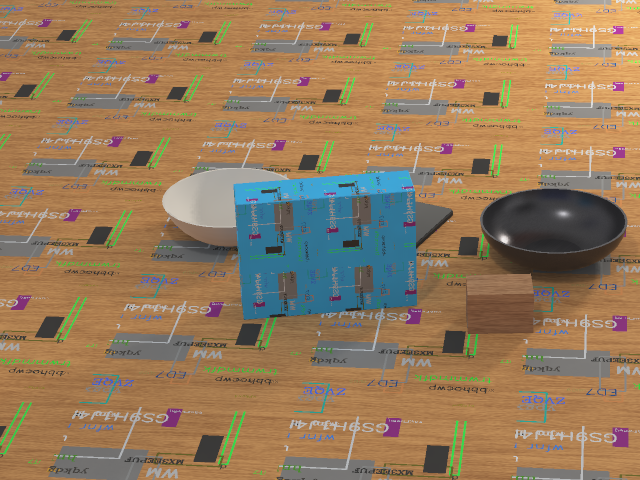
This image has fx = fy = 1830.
Could you estimate how far the bowl at (553, 228) is from the camera? -> approx. 2.47 meters
Quick sanity check: the block at (499, 303) more than 1 meter out from the camera? -> yes
Tell me the distance from the viewpoint to the surface at (306, 262). -> approx. 2.27 meters
I want to know how far the box at (326, 244) is from the camera. -> approx. 2.26 meters
what is distance between the block at (499, 303) and the box at (326, 244) -> approx. 0.22 meters
Tell me the distance from the camera to the surface at (13, 344). -> approx. 2.27 meters
Give me the range from the camera to the surface at (248, 175). -> approx. 2.57 meters
camera to the surface at (279, 137) distance pls -> approx. 2.80 meters
